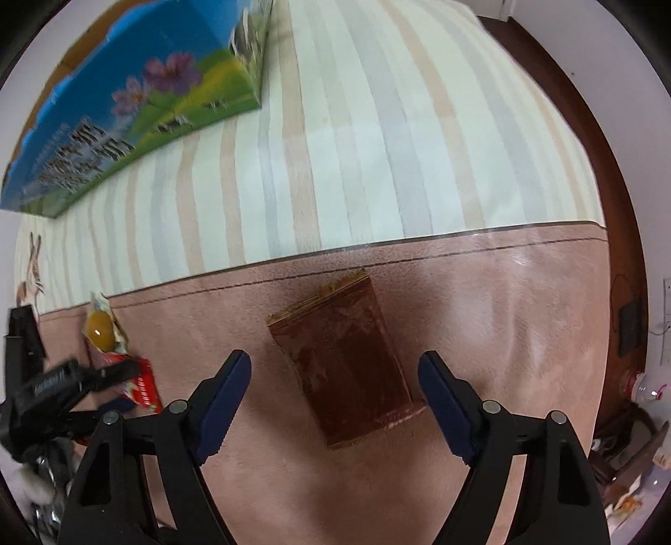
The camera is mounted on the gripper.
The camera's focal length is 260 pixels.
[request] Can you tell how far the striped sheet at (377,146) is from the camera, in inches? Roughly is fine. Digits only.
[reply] 5
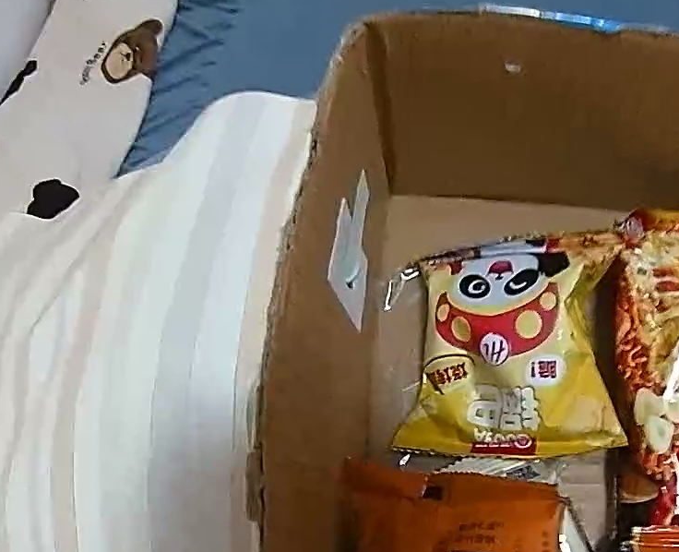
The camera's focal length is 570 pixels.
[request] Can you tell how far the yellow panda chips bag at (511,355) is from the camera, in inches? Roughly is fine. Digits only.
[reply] 7
